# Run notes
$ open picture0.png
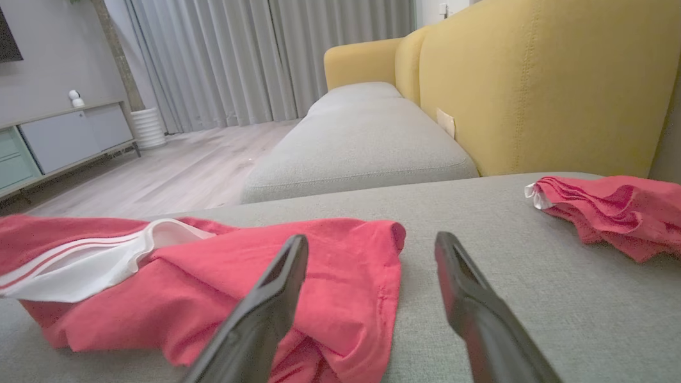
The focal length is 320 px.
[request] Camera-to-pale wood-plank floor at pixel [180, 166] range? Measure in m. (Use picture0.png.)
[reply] 2.44 metres
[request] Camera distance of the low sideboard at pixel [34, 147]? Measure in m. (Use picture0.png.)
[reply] 2.05 metres
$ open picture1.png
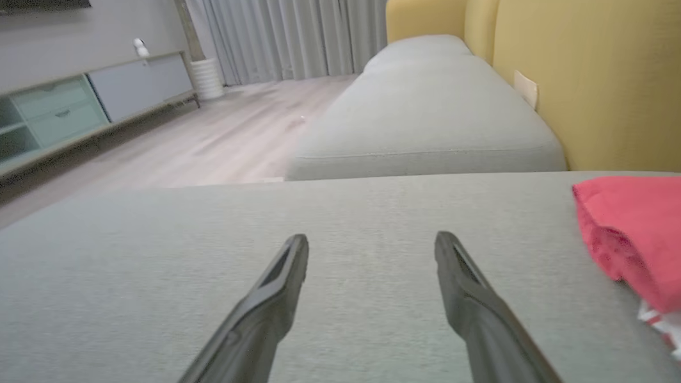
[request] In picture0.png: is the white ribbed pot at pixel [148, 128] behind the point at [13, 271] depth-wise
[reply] Yes
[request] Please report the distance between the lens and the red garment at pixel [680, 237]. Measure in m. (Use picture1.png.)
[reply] 0.16 metres
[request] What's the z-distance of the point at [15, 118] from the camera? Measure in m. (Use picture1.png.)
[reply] 1.73 metres
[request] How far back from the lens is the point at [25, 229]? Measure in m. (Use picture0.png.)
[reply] 0.27 metres
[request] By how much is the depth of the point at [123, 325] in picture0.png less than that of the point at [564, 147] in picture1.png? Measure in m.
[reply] 0.36 metres
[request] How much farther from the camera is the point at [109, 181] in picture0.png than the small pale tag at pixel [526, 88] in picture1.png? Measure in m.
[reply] 1.50 metres
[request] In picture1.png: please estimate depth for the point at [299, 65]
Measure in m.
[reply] 3.83 metres
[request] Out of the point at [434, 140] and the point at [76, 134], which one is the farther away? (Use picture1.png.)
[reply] The point at [76, 134]
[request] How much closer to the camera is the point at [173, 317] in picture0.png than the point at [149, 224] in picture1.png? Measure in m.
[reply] 0.17 metres
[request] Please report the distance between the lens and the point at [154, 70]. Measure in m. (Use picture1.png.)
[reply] 2.61 metres
